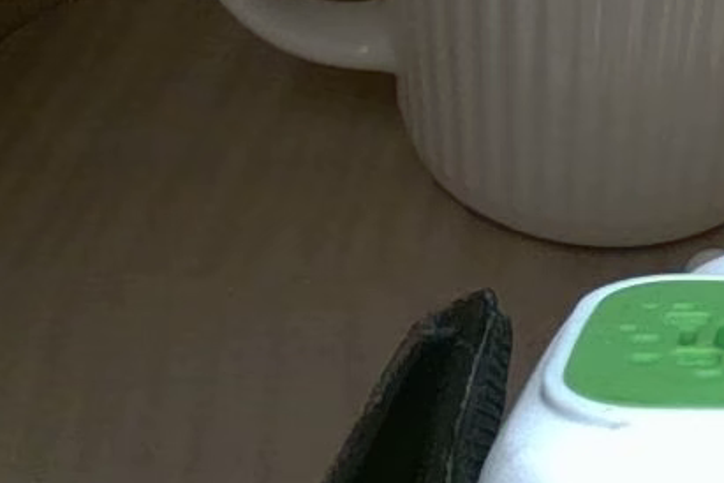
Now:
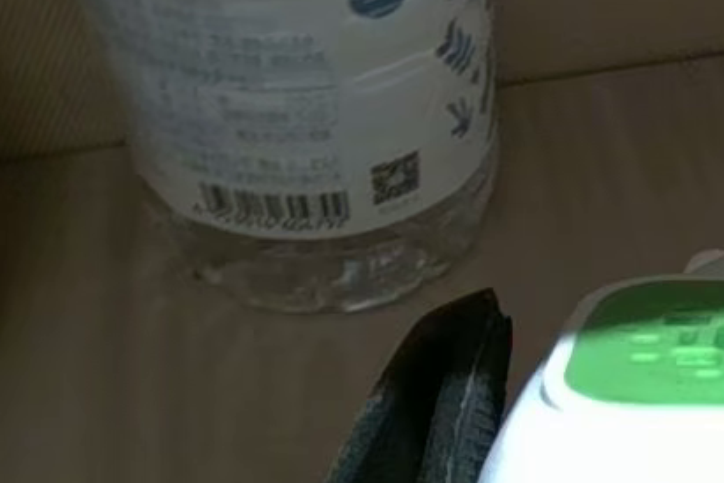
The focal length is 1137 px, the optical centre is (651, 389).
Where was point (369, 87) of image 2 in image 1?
out of view
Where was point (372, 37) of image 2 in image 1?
out of view
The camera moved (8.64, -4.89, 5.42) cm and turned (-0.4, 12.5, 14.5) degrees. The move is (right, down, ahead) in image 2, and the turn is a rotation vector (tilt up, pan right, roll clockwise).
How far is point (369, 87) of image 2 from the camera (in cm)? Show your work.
Same point in image 1: out of view, so can't triangulate
Estimated depth ≈ 18.5 cm
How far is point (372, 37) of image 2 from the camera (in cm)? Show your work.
Same point in image 1: out of view, so can't triangulate
Estimated depth ≈ 17.8 cm
